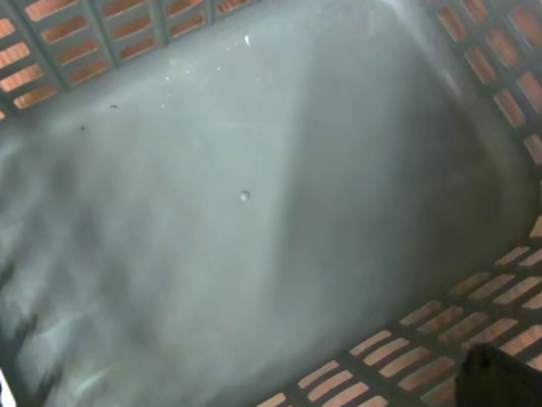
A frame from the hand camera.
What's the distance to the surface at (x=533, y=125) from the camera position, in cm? Roughly 31.7 cm from the viewpoint.
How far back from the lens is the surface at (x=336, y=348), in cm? I'd estimate 29.8 cm.
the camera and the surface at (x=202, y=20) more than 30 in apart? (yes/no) no
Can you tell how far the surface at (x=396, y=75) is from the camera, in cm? Roughly 33.1 cm from the viewpoint.
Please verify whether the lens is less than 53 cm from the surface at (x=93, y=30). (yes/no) yes
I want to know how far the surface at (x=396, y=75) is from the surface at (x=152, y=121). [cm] I get 15.9 cm.
